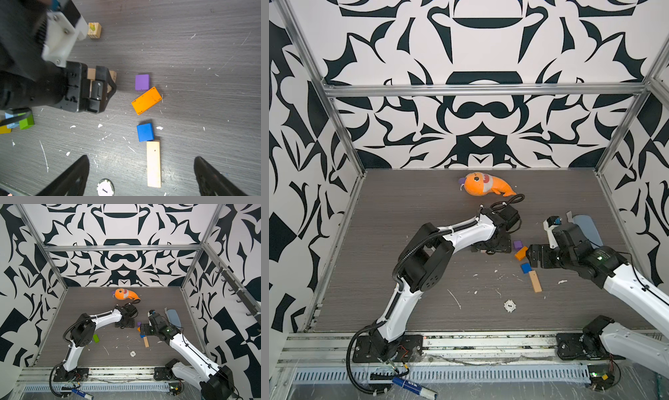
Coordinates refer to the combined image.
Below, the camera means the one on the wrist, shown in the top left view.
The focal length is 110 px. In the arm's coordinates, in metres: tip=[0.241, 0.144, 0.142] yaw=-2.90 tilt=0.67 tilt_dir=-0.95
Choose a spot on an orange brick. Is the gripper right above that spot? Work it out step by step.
Orange brick: at (147, 100)
Where the gripper would land: (159, 135)
Gap right in the image ≈ -0.021 m
Gap up in the image ≈ 0.066 m
Image right, in the arm's axes = (cos(yaw), sin(yaw)) = (cos(-2.90), sin(-2.90)) = (-0.971, -0.239)
Image up, in the arm's axes = (-sin(yaw), cos(yaw)) = (0.239, -0.971)
Move = gap right × image right + gap up × image up = -0.021 × (-0.971, -0.239) + 0.066 × (0.239, -0.971) = (0.036, -0.059) m
Goal = tip + move = (0.241, 0.144) + (0.036, -0.059) = (0.277, 0.085) m
Length of the move = √(0.036² + (-0.059)²) = 0.069 m
Lined up (within 0.02 m)? 0.069 ≥ 0.02, so no
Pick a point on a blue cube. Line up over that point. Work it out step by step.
Blue cube: at (144, 132)
Where the gripper would land: (159, 135)
Gap right in the image ≈ -0.026 m
Gap up in the image ≈ 0.007 m
Image right, in the arm's axes = (cos(yaw), sin(yaw)) = (cos(-2.90), sin(-2.90)) = (-0.971, -0.239)
Image up, in the arm's axes = (-sin(yaw), cos(yaw)) = (0.239, -0.971)
Move = gap right × image right + gap up × image up = -0.026 × (-0.971, -0.239) + 0.007 × (0.239, -0.971) = (0.027, -0.001) m
Goal = tip + move = (0.241, 0.144) + (0.027, -0.001) = (0.268, 0.143) m
Length of the move = √(0.027² + (-0.001)²) = 0.027 m
Lined up to begin with (within 0.02 m)? 0.027 ≥ 0.02, so no
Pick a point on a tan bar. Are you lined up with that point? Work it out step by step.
Tan bar: at (154, 164)
Where the gripper would land: (159, 135)
Gap right in the image ≈ -0.010 m
Gap up in the image ≈ -0.048 m
Image right, in the arm's axes = (cos(yaw), sin(yaw)) = (cos(-2.90), sin(-2.90)) = (-0.971, -0.239)
Image up, in the arm's axes = (-sin(yaw), cos(yaw)) = (0.239, -0.971)
Move = gap right × image right + gap up × image up = -0.010 × (-0.971, -0.239) + (-0.048) × (0.239, -0.971) = (-0.002, 0.049) m
Goal = tip + move = (0.241, 0.144) + (-0.002, 0.049) = (0.239, 0.193) m
Length of the move = √((-0.002)² + 0.049²) = 0.049 m
Lined up (within 0.02 m)? 0.049 ≥ 0.02, so no
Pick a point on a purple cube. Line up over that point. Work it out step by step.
Purple cube: at (142, 82)
Where the gripper would land: (159, 135)
Gap right in the image ≈ -0.031 m
Gap up in the image ≈ 0.101 m
Image right, in the arm's axes = (cos(yaw), sin(yaw)) = (cos(-2.90), sin(-2.90)) = (-0.971, -0.239)
Image up, in the arm's axes = (-sin(yaw), cos(yaw)) = (0.239, -0.971)
Move = gap right × image right + gap up × image up = -0.031 × (-0.971, -0.239) + 0.101 × (0.239, -0.971) = (0.054, -0.091) m
Goal = tip + move = (0.241, 0.144) + (0.054, -0.091) = (0.295, 0.053) m
Length of the move = √(0.054² + (-0.091)²) = 0.106 m
Lined up to begin with (within 0.02 m)? 0.106 ≥ 0.02, so no
